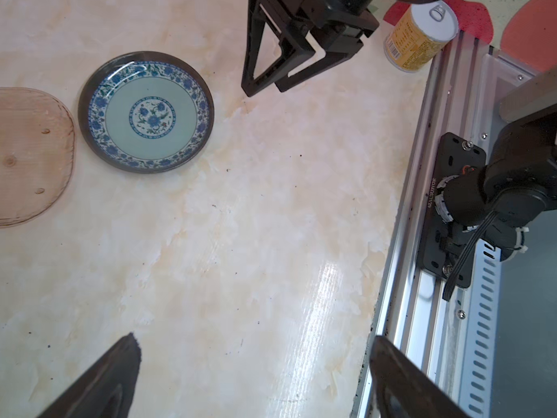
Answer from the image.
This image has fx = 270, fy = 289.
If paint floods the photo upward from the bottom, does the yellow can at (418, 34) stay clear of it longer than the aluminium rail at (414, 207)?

yes

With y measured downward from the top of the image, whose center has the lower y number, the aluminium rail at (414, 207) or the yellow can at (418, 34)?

the yellow can

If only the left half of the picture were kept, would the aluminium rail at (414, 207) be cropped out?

yes

